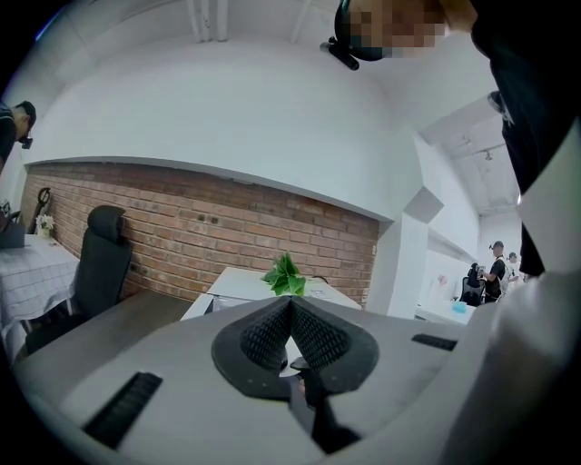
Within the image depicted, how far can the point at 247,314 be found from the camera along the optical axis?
0.08 m

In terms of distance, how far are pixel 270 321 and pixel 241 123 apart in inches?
26.88

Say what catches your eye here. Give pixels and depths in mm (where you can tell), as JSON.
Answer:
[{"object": "office chair", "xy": [99, 264]}, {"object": "plant", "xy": [287, 273]}, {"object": "brick wall", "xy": [200, 231], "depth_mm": 578}]

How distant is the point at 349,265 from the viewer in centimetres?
76.2

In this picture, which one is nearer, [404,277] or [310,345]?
[310,345]

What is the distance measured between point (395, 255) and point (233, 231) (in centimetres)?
90.9

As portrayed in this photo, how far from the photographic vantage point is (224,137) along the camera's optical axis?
467 millimetres

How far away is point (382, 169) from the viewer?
2.178ft

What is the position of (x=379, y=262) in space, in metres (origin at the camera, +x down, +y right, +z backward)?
(0.208, 0.591, -0.800)

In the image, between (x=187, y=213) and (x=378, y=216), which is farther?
(x=378, y=216)

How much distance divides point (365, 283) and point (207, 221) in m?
0.98

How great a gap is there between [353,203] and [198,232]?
0.74 metres

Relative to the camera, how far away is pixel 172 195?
54.4cm

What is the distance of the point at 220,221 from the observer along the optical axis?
603mm

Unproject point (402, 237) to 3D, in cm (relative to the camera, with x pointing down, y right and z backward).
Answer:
(4.0, 64.4, -65.7)

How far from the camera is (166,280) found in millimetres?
521

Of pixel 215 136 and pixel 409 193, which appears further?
pixel 409 193

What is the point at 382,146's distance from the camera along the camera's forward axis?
671 millimetres
